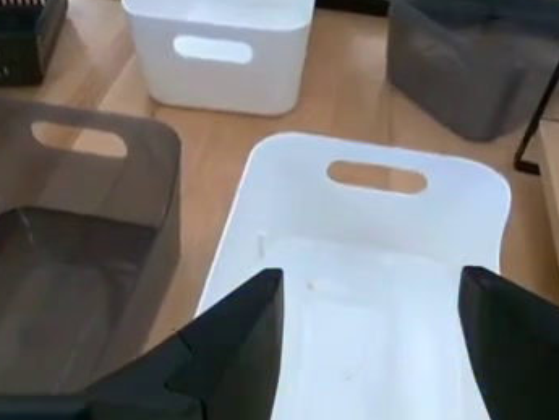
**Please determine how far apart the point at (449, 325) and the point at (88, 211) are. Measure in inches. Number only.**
9.1

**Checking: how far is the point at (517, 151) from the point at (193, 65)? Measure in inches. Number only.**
9.9

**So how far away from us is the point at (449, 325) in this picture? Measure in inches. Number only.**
11.5

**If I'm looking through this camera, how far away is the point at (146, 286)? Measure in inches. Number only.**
11.0

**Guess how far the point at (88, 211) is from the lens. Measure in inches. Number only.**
13.4

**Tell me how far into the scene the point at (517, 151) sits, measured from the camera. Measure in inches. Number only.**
15.3

